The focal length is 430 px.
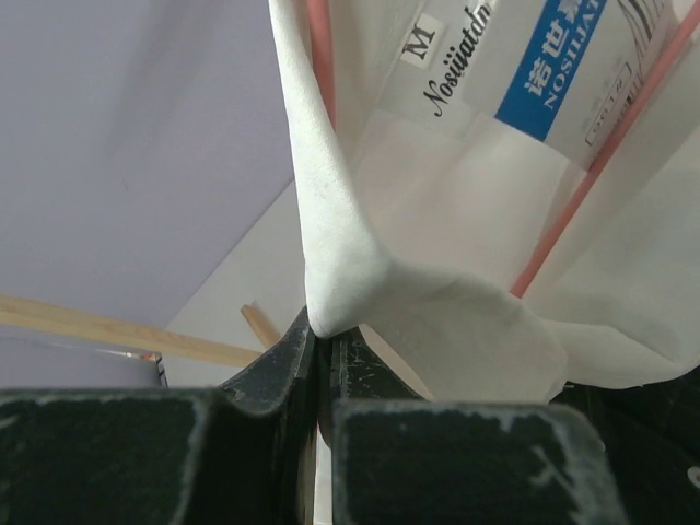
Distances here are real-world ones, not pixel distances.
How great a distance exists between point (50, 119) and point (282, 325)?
0.39 m

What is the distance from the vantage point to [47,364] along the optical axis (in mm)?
673

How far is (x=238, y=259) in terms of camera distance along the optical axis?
73.6 centimetres

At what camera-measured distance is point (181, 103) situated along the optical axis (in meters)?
0.56

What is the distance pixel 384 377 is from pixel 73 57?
56.8 cm

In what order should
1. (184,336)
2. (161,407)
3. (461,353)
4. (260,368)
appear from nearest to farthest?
(161,407) → (260,368) → (461,353) → (184,336)

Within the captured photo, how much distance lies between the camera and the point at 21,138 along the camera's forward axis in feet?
1.66

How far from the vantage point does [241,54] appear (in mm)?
556

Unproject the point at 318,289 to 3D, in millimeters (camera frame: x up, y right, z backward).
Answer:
(-6, -8, -109)

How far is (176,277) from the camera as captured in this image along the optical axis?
74.8 centimetres

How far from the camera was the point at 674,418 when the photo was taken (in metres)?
0.22

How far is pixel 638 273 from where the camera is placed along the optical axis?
197 mm

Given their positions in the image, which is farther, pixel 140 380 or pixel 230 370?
pixel 140 380

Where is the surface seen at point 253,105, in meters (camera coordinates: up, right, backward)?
(0.228, -0.136, -0.608)

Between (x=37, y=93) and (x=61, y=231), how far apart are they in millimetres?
196

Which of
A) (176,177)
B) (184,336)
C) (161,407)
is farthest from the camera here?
(176,177)

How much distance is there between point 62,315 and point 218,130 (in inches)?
13.61

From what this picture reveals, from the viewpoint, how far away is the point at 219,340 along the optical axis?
69.9 centimetres

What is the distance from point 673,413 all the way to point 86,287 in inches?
29.46

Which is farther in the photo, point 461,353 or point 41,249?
point 41,249

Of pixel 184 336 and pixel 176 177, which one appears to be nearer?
pixel 184 336

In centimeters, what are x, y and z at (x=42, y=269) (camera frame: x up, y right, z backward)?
(-0.6, -45.3, -62.6)

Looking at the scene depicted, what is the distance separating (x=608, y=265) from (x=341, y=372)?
0.541 feet
